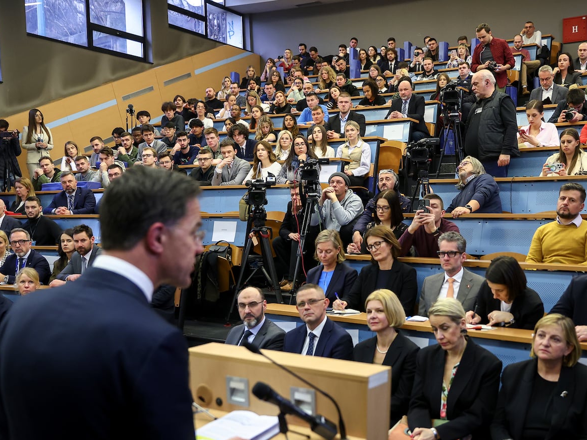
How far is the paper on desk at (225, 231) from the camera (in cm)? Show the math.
Opposite edges: (212, 231), (236, 231)
Real size ~ 20.4 cm
Size in the image = 236 - 212 = 24 px
Focal length ~ 590 px
Distance = focal length * real size / size in the image = 590 * 20.4 / 24 = 501.5 cm
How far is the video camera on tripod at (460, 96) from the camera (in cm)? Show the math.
Opposite edges: (462, 86), (462, 121)
Real size ~ 32.8 cm
Size in the image = 121 - 86 = 35 px
Distance = focal length * real size / size in the image = 590 * 32.8 / 35 = 552.9 cm
